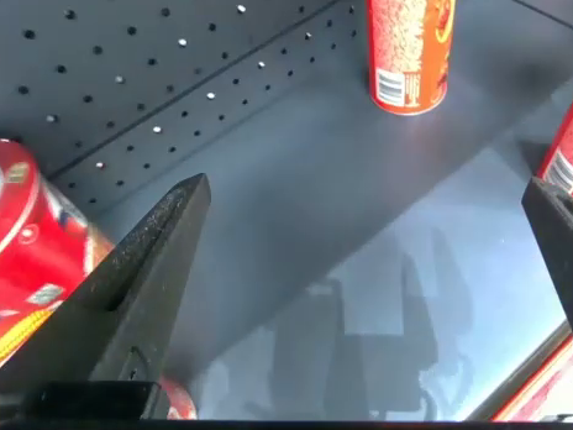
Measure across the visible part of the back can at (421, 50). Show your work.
True span ≈ 5.7 cm
Endpoints: (369, 50), (450, 50)
Span in pixels = 450 - 369 = 81 px
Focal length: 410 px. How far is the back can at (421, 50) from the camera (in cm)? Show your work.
Distance from the camera = focal length · true span / span in pixels = 410 · 5.7 / 81 = 28.9 cm
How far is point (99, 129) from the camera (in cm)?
28.5
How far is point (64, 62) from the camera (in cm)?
24.5
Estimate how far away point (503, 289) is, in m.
0.259
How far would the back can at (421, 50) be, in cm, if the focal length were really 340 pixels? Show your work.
Distance from the camera = focal length · true span / span in pixels = 340 · 5.7 / 81 = 23.9 cm
